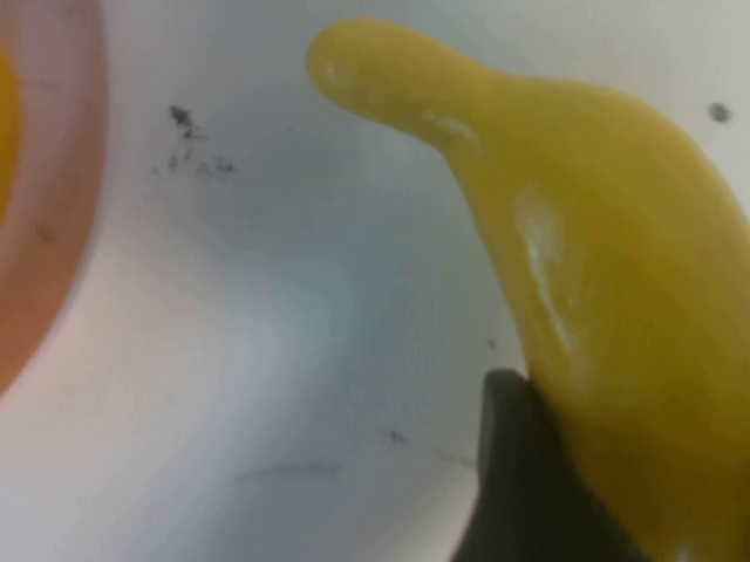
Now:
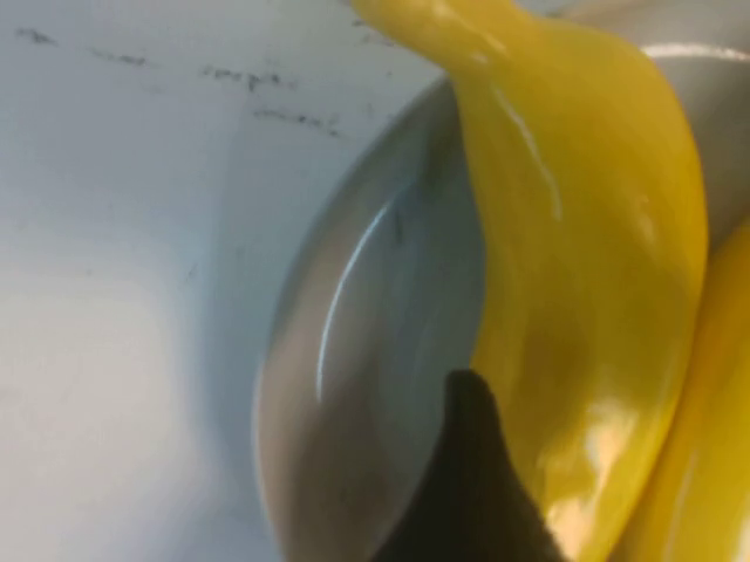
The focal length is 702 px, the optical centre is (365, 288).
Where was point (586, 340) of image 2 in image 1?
out of view
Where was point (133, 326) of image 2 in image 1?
out of view
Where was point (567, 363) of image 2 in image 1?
out of view
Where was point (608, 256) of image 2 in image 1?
out of view
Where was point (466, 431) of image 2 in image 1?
on the gripper
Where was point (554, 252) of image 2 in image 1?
out of view
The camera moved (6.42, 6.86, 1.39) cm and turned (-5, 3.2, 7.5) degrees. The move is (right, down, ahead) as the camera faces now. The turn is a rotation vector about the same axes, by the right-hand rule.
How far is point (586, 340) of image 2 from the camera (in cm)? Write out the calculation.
Same point in image 1: out of view, so can't triangulate
Estimated depth: about 13.3 cm
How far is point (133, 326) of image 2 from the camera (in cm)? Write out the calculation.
Same point in image 1: out of view, so can't triangulate
Estimated depth: about 15.7 cm
